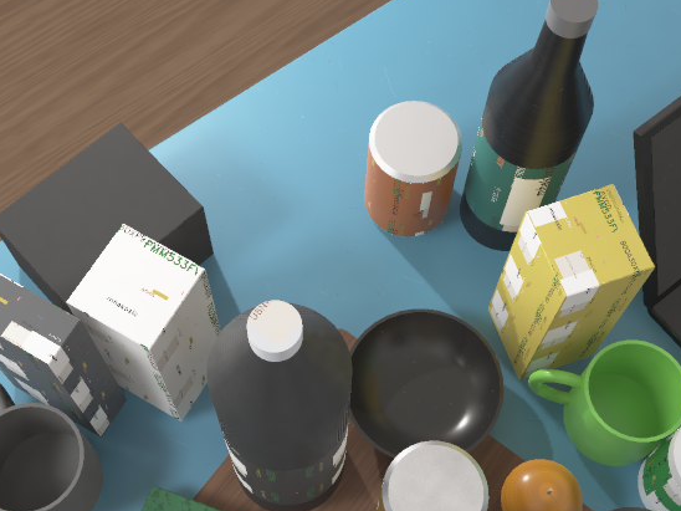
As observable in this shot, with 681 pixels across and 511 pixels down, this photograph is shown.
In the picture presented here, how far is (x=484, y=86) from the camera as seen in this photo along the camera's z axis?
1028mm

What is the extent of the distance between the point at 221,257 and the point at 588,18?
0.394 m

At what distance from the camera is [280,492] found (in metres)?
0.792

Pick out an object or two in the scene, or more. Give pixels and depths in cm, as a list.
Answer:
- mug [34,466]: 87.7 cm
- box [568,280]: 74.7 cm
- bottle [282,404]: 63.6 cm

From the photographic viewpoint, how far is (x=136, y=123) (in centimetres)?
196.3

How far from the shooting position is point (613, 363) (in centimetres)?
89.1

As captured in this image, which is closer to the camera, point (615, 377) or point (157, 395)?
point (157, 395)

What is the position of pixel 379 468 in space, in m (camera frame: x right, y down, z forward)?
(0.031, 0.169, 0.884)

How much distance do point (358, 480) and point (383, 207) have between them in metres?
0.224

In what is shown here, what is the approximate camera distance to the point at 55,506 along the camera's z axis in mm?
795

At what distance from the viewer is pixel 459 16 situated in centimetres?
105.8

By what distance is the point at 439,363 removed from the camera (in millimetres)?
915

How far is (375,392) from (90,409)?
228 mm

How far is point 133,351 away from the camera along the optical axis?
0.762m

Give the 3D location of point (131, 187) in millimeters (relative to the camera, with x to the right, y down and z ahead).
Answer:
(-165, -54, 878)

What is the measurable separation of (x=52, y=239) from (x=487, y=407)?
365 millimetres
